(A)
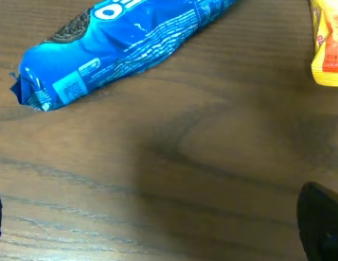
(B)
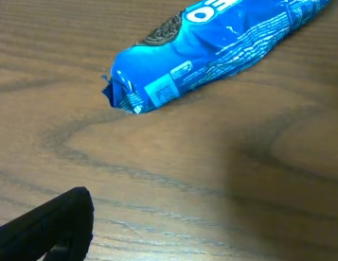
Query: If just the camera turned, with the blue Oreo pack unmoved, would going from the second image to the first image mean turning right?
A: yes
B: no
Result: A: yes
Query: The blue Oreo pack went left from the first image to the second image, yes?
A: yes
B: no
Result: B: no
